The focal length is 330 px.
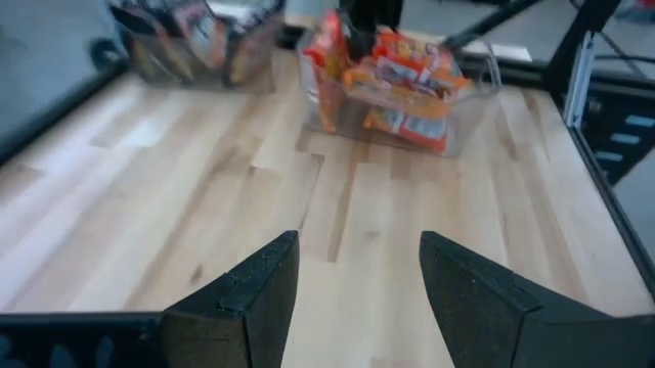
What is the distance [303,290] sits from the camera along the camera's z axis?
310 millimetres

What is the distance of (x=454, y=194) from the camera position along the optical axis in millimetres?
407

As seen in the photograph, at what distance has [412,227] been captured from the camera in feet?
1.21

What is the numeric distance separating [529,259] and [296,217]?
0.25m

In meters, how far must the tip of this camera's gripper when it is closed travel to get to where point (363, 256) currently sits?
0.24

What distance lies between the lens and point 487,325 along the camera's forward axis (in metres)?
0.07

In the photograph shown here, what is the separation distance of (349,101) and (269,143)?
0.400 feet

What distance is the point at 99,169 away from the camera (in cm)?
39.5

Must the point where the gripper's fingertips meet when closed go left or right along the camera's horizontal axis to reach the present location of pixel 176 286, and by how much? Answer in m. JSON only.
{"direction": "left", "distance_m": 0.152}

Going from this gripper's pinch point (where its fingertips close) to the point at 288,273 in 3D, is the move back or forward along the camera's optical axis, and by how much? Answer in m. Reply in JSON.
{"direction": "back", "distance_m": 0.021}

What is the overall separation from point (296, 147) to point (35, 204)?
0.973 feet

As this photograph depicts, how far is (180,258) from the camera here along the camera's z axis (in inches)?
12.73

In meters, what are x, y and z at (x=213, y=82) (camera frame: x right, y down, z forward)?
(-0.184, -0.165, 0.519)

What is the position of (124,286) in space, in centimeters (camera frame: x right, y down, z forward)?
(-18.8, 9.1, 30.0)

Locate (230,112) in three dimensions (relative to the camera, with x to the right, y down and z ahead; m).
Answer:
(-0.147, -0.109, 0.487)

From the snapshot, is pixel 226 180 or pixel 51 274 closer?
pixel 51 274

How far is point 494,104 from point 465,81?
0.20 m

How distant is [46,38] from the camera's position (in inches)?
87.92

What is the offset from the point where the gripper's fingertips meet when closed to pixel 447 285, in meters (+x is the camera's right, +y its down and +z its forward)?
(0.020, 0.007, -0.024)

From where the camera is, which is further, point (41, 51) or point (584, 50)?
point (41, 51)

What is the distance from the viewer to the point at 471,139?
19.09 inches

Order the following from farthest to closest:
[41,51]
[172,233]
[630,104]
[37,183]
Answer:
1. [41,51]
2. [630,104]
3. [37,183]
4. [172,233]

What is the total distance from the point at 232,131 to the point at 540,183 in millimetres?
418

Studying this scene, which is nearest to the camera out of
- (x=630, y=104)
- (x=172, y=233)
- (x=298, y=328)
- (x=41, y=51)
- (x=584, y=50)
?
(x=298, y=328)

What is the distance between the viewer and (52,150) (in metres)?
0.41

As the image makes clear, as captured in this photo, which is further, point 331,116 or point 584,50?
point 584,50

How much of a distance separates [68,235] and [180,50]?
0.972 feet
